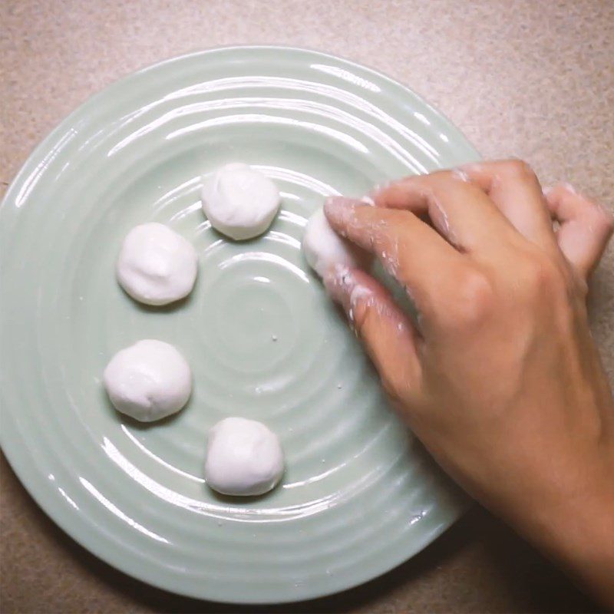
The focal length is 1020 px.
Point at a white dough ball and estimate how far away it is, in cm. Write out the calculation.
Location: (148, 381)
Opposite edges: (103, 381), (191, 379)
Span in the image = sqrt((191 - 103)^2 + (381 - 379)^2) = 88 px
Real span ≈ 3.8 cm
Distance from the camera = focal length * real span / span in the image = 1020 * 3.8 / 88 = 44.0 cm
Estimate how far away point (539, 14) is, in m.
0.50
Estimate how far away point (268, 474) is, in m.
0.44
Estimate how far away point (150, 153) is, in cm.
45.3
